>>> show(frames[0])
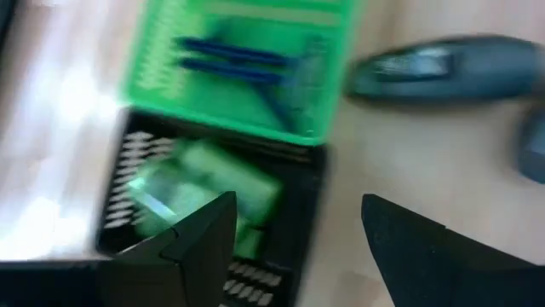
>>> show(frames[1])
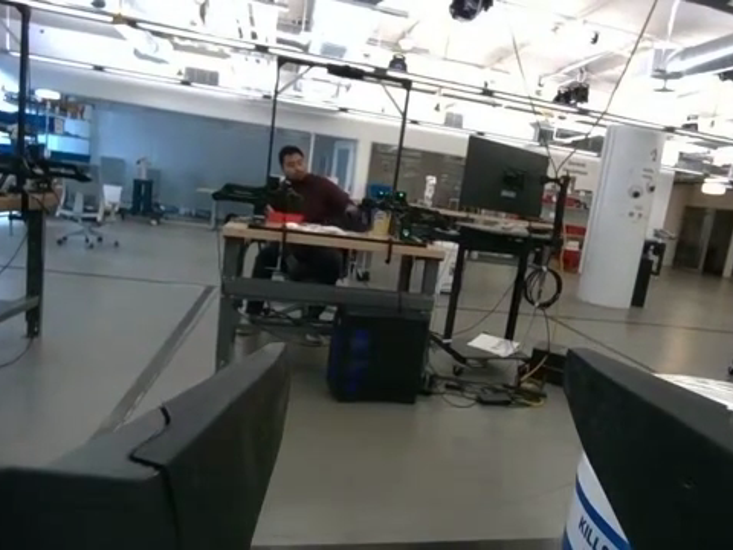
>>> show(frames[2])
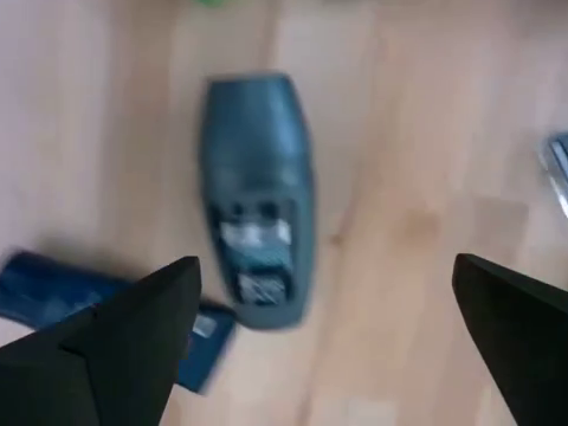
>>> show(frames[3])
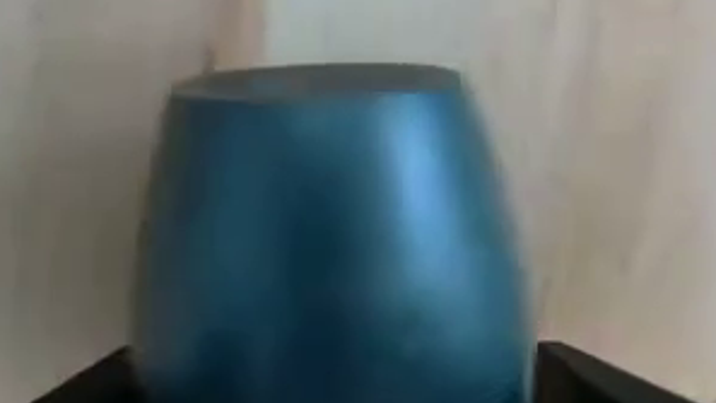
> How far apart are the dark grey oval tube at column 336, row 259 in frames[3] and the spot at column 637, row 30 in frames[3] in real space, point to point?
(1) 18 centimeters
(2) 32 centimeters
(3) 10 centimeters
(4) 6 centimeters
(4) 6 centimeters
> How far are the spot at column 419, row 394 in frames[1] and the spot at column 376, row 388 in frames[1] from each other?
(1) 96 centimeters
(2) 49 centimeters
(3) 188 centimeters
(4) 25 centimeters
(4) 25 centimeters
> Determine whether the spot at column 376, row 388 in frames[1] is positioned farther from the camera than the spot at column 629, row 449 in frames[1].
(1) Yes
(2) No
(1) Yes
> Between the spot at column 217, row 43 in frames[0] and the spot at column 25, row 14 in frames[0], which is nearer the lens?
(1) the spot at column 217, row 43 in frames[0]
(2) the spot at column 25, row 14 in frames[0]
(1) the spot at column 217, row 43 in frames[0]
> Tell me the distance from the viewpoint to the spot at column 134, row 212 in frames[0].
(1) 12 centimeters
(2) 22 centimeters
(2) 22 centimeters
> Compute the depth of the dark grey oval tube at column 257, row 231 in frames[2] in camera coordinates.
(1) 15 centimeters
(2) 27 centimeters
(1) 15 centimeters
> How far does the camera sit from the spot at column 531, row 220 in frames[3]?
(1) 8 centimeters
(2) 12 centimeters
(2) 12 centimeters
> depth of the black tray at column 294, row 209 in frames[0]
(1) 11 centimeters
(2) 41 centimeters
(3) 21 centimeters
(3) 21 centimeters
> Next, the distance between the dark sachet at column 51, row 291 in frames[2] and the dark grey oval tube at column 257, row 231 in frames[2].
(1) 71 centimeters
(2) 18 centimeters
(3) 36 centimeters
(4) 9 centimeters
(4) 9 centimeters
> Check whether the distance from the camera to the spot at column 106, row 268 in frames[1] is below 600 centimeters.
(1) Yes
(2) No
(1) Yes
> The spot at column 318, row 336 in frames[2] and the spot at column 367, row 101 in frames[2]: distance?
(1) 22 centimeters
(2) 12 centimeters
(2) 12 centimeters
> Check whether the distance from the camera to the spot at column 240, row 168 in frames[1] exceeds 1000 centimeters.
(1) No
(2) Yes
(1) No
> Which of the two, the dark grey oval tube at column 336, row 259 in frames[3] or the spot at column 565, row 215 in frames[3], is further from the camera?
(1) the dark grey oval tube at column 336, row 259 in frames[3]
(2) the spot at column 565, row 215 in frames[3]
(2) the spot at column 565, row 215 in frames[3]
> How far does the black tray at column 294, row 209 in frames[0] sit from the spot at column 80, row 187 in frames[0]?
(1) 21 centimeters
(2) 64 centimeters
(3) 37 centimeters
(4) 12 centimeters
(1) 21 centimeters
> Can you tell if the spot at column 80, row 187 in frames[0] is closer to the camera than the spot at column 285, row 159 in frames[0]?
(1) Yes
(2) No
(2) No
